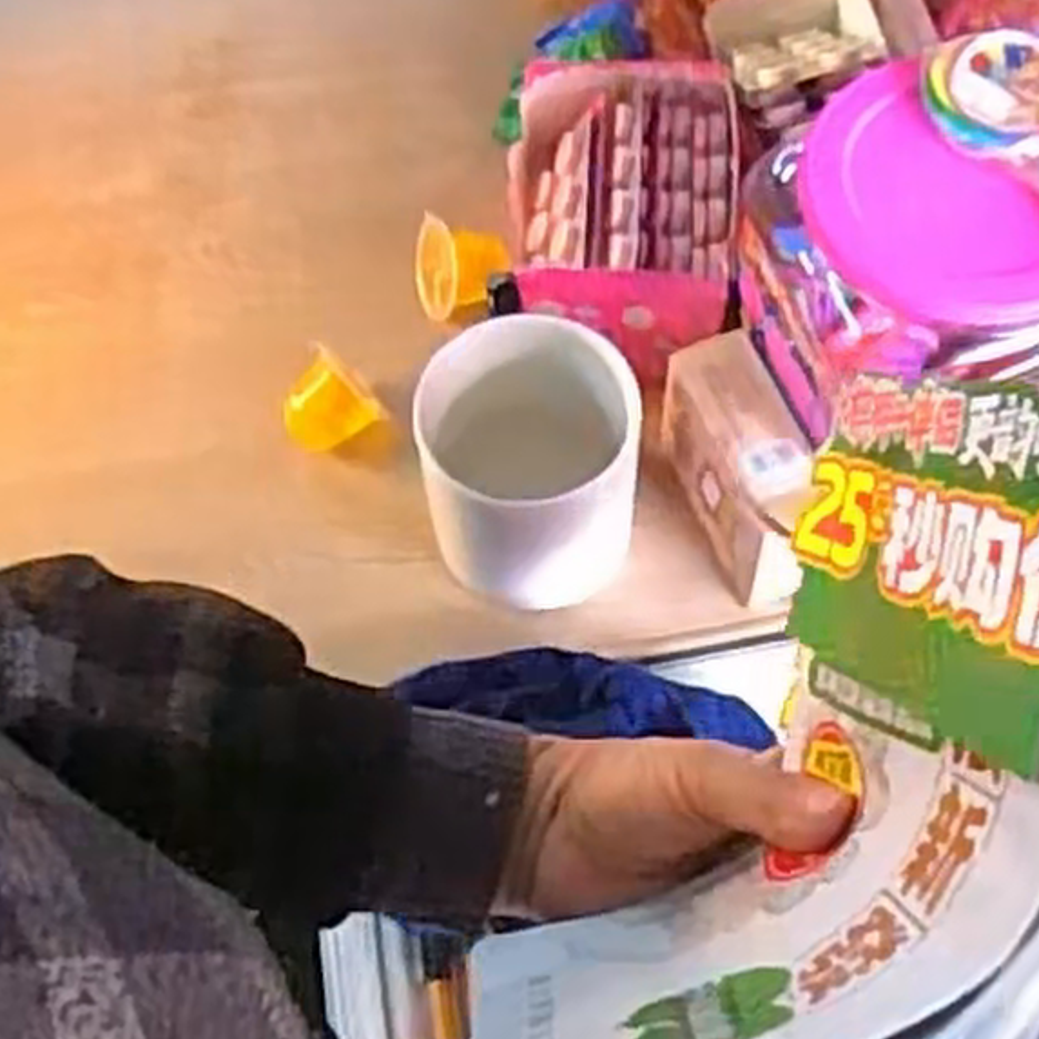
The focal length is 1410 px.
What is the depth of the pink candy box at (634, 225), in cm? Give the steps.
Edge pixels: (646, 63), (646, 391)
Actual span ≈ 15.3 cm
Span in pixels = 391 - 63 = 328 px
Distance from the camera = focal length × actual span / span in pixels = 1410 × 15.3 / 328 = 65.8 cm
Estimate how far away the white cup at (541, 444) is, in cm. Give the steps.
Edge pixels: (526, 313), (526, 612)
Actual span ≈ 12.4 cm
Span in pixels = 612 - 313 = 299 px
Distance from the camera = focal length × actual span / span in pixels = 1410 × 12.4 / 299 = 58.5 cm
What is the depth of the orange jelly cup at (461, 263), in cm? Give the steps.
Edge pixels: (436, 215), (436, 325)
Actual span ≈ 5.2 cm
Span in pixels = 325 - 215 = 110 px
Distance from the camera = focal length × actual span / span in pixels = 1410 × 5.2 / 110 = 66.7 cm
